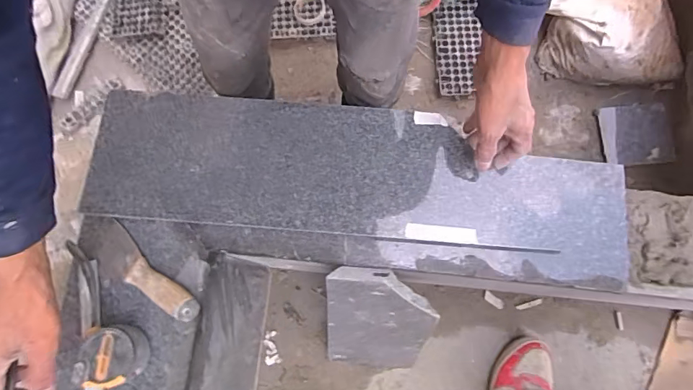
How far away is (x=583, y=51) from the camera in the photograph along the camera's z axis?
1124mm

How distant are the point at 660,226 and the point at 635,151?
734 millimetres

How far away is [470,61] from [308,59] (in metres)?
0.48

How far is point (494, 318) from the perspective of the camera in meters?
0.93

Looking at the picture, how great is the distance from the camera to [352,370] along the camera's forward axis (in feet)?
3.05

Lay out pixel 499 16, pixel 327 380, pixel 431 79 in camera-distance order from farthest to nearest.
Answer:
pixel 431 79 → pixel 327 380 → pixel 499 16

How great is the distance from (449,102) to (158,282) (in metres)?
0.94

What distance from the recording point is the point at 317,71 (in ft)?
4.28

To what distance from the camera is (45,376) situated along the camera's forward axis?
0.46 m

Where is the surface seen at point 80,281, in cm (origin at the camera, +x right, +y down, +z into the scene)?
(-34.4, 11.2, 57.4)

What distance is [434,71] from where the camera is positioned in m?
1.24

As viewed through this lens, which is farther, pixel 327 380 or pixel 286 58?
pixel 286 58

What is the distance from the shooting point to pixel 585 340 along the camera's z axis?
0.94 m

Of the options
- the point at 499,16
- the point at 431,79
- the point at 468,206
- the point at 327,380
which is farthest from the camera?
the point at 431,79

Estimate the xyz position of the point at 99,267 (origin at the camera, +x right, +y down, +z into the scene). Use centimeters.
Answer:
(-32.1, 9.4, 57.6)

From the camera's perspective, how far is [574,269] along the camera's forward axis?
54.7 centimetres

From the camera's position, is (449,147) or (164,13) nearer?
(449,147)

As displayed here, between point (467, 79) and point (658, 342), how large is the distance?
2.628 feet

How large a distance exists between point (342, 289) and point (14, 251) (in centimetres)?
36.2

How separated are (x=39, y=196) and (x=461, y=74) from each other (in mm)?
1084

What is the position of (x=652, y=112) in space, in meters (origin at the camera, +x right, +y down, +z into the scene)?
(0.874, -0.236, 1.181)

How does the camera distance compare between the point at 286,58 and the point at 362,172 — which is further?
the point at 286,58

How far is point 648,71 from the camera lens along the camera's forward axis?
1.15 m
